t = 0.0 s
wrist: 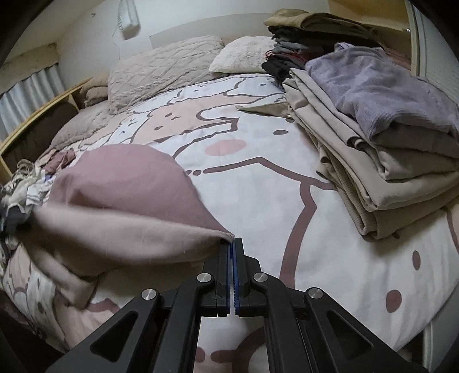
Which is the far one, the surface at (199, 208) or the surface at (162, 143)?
surface at (162, 143)

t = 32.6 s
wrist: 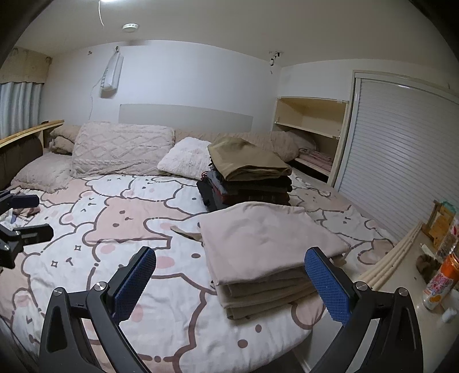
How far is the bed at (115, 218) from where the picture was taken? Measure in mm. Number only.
525

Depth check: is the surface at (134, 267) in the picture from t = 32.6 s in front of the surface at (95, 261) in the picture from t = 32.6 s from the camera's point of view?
Yes.

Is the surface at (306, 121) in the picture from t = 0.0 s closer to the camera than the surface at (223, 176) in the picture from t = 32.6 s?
Yes.

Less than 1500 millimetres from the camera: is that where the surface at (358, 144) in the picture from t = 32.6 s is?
Yes.

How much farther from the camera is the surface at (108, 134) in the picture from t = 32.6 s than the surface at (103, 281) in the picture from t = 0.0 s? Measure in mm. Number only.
723

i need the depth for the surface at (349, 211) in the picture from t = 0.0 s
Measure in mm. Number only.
144

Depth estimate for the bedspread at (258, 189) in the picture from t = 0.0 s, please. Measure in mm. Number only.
190

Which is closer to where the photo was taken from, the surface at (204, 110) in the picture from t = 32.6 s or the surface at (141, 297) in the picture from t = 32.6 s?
surface at (141, 297) in the picture from t = 32.6 s

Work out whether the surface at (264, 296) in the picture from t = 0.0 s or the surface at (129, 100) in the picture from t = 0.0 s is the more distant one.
surface at (129, 100) in the picture from t = 0.0 s

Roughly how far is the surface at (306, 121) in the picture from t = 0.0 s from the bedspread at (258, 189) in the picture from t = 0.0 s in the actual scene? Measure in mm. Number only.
99

